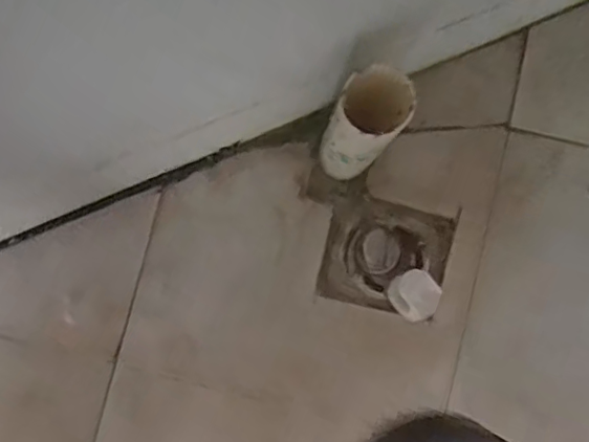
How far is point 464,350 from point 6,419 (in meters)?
0.431

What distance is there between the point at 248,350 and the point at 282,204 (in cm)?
13.9

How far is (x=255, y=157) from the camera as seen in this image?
1.939ft

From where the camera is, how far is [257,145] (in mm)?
593

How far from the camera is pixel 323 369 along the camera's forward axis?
1.892ft

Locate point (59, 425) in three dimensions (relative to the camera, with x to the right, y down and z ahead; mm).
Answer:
(-216, 189, 574)

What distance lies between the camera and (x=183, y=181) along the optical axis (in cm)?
58.3

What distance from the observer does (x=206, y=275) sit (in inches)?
23.04

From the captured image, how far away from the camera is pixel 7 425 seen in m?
0.582

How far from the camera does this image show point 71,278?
0.586 meters

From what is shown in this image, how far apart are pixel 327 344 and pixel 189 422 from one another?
0.475 feet

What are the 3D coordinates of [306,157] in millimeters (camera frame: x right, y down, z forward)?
(11, -60, 587)

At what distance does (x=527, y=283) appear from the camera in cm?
58.9

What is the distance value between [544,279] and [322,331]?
21.6cm

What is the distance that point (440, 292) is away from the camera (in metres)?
0.569

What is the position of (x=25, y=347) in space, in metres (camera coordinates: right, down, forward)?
(-0.254, 0.119, 0.589)

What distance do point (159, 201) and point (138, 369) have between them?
156 millimetres

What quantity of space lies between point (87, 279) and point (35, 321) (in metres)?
0.064
